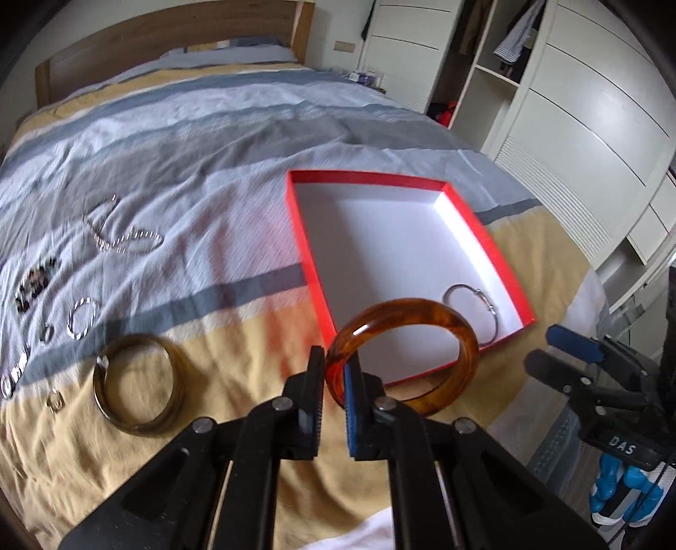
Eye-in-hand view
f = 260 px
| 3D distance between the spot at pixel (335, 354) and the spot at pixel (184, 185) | 11.0 inches. |
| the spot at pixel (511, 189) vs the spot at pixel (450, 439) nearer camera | The spot at pixel (450, 439). |
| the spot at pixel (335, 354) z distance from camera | 4.2 inches. |
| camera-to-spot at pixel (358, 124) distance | 17.9 inches. |
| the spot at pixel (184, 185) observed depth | 10.2 inches. |
